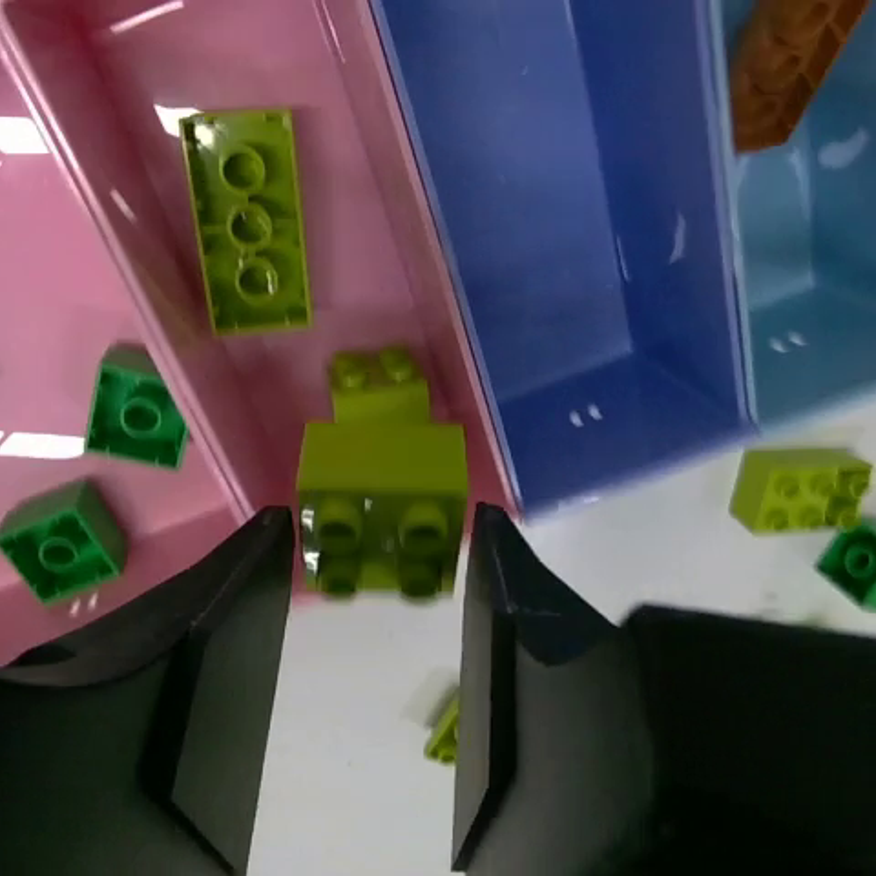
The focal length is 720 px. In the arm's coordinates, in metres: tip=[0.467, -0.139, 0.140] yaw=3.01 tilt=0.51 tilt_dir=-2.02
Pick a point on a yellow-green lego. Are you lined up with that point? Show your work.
Yellow-green lego: pixel (382, 484)
Spot straight below the gripper: (350, 524)
Gap right in the image ≈ 0.005 m
Gap up in the image ≈ 0.012 m
Image right, in the arm's axes = (cos(yaw), sin(yaw)) = (cos(3.01), sin(3.01)) = (-0.991, 0.131)
Image up, in the arm's axes = (-sin(yaw), cos(yaw)) = (-0.131, -0.991)
Move = gap right · image right + gap up · image up = 0.005 · (-0.991, 0.131) + 0.012 · (-0.131, -0.991) = (-0.007, -0.011) m
Goal = tip + move = (0.467, -0.139) + (-0.007, -0.011) = (0.460, -0.150) m
Distance to move = √((-0.007)² + (-0.011)²) = 0.013 m
Lined up (within 0.02 m)? 0.013 < 0.02, so yes
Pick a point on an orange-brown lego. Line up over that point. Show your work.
Orange-brown lego: pixel (794, 37)
Spot straight below the gripper: (350, 524)
Gap right in the image ≈ 0.139 m
Gap up in the image ≈ 0.103 m
Image right, in the arm's axes = (cos(yaw), sin(yaw)) = (cos(3.01), sin(3.01)) = (-0.991, 0.131)
Image up, in the arm's axes = (-sin(yaw), cos(yaw)) = (-0.131, -0.991)
Move = gap right · image right + gap up · image up = 0.139 · (-0.991, 0.131) + 0.103 · (-0.131, -0.991) = (-0.151, -0.084) m
Goal = tip + move = (0.467, -0.139) + (-0.151, -0.084) = (0.316, -0.223) m
Distance to move = √((-0.151)² + (-0.084)²) = 0.173 m
Lined up already (within 0.02 m)? 0.173 ≥ 0.02, so no
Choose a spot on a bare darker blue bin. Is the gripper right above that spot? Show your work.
Bare darker blue bin: pixel (564, 117)
Spot straight below the gripper: (350, 524)
Gap right in the image ≈ 0.085 m
Gap up in the image ≈ 0.082 m
Image right, in the arm's axes = (cos(yaw), sin(yaw)) = (cos(3.01), sin(3.01)) = (-0.991, 0.131)
Image up, in the arm's axes = (-sin(yaw), cos(yaw)) = (-0.131, -0.991)
Move = gap right · image right + gap up · image up = 0.085 · (-0.991, 0.131) + 0.082 · (-0.131, -0.991) = (-0.095, -0.070) m
Goal = tip + move = (0.467, -0.139) + (-0.095, -0.070) = (0.372, -0.209) m
Distance to move = √((-0.095)² + (-0.070)²) = 0.118 m
Lined up (within 0.02 m)? 0.118 ≥ 0.02, so no
